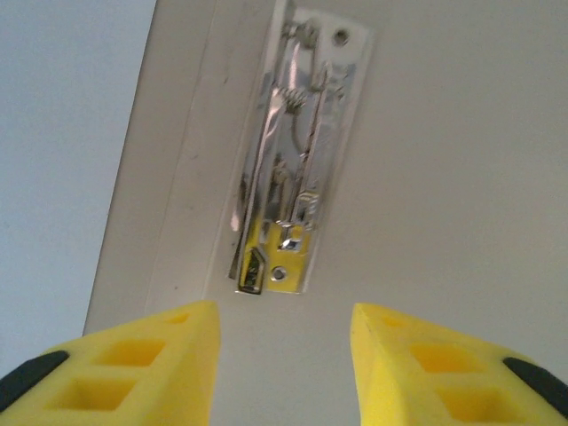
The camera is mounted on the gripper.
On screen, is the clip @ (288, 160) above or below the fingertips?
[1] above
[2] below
1
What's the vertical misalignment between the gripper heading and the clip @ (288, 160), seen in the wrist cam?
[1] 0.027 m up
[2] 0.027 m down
1
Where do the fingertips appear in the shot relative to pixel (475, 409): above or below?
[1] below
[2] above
2
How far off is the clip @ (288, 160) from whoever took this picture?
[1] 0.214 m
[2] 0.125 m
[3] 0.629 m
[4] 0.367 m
2
